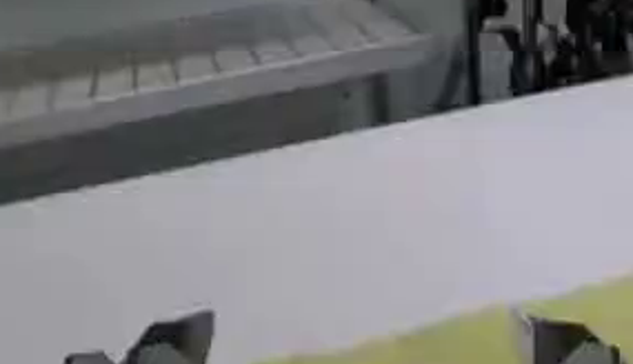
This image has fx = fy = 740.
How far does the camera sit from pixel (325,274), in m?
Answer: 0.402 m
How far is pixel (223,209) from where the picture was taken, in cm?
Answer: 48.8 cm
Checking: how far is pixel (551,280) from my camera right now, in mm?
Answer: 368 mm
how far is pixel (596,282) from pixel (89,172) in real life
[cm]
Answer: 111.9 cm
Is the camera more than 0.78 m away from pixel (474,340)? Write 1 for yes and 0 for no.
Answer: 0
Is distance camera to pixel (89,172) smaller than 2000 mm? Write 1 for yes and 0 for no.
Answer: 1
